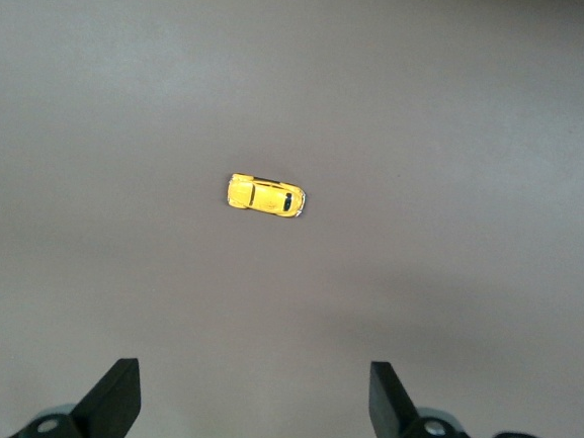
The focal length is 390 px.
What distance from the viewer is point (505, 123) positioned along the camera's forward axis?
0.56 m

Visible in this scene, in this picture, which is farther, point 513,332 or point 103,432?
point 513,332

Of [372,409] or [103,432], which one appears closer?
[103,432]

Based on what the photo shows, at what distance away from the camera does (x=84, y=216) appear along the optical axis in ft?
1.91

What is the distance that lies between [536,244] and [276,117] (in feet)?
1.40

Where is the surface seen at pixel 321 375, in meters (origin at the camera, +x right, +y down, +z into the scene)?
(0.047, 0.251, 0.621)

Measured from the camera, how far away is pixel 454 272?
0.59m

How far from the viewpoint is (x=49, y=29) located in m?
0.54

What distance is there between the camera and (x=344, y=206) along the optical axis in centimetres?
57.7

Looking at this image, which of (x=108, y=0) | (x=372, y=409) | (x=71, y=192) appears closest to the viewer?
(x=372, y=409)

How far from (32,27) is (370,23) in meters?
0.47

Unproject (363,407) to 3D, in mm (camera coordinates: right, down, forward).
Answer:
(117, 306, 629)

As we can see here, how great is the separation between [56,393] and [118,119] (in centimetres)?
46.3

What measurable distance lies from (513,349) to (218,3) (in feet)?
2.21

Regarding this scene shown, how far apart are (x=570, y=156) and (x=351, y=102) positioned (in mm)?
321

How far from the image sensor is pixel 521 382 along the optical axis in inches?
24.33

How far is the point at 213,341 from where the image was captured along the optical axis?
61.3 cm

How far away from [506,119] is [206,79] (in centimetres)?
42.3

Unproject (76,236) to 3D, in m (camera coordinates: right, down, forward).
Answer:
(-0.328, 0.026, 0.586)

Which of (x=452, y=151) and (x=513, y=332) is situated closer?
(x=452, y=151)

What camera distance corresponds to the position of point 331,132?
0.56 metres

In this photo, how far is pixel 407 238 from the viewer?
1.913 ft

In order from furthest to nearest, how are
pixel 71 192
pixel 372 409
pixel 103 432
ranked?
pixel 71 192
pixel 372 409
pixel 103 432
